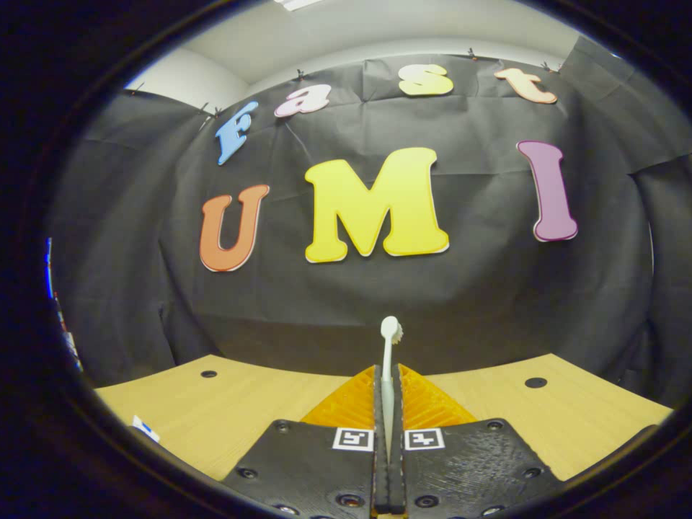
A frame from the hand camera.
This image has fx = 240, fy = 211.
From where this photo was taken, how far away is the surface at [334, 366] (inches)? About 21.7 in
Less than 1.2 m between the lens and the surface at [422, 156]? Yes
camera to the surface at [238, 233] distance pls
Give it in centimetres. About 64.3 cm
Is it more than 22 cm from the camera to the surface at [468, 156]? Yes
